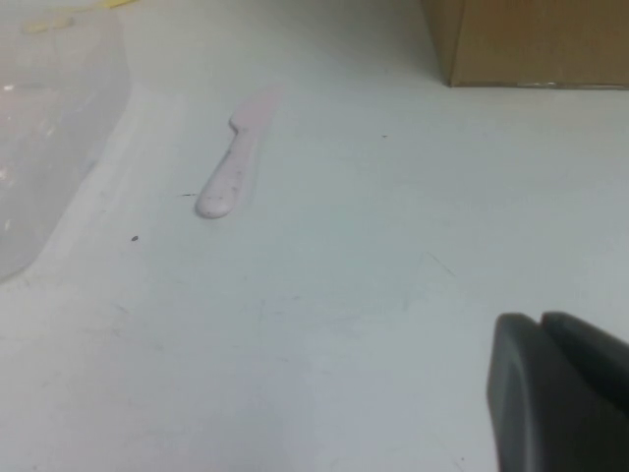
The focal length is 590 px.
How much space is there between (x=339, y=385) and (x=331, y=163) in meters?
0.17

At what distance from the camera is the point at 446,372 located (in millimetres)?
261

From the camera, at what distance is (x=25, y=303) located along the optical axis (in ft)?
0.96

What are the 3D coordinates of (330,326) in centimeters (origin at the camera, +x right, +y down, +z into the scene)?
(1.1, 4.0, 28.0)

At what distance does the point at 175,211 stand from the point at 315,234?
85 millimetres

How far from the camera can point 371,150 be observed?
0.39 m

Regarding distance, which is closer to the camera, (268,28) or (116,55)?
(116,55)

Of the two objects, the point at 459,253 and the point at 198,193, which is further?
the point at 198,193

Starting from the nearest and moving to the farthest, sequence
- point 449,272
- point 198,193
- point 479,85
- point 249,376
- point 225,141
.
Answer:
point 249,376 < point 449,272 < point 198,193 < point 225,141 < point 479,85

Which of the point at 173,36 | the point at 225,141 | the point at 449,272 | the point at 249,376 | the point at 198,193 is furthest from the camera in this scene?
the point at 173,36

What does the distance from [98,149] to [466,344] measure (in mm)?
267

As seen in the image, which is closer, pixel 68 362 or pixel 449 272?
pixel 68 362

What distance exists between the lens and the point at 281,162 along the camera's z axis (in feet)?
1.26

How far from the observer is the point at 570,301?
291 millimetres

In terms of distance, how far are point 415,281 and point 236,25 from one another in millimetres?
359

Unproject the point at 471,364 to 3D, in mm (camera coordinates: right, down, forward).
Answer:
(73, 54, 264)

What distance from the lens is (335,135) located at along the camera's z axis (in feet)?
1.34

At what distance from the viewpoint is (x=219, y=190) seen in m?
0.36

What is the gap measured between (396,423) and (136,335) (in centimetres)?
12.5

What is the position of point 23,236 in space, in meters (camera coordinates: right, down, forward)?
(-0.155, -0.003, 0.327)

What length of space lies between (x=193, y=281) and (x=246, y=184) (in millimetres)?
87

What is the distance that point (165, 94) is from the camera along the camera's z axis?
1.494 feet

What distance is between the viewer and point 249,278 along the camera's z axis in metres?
0.30
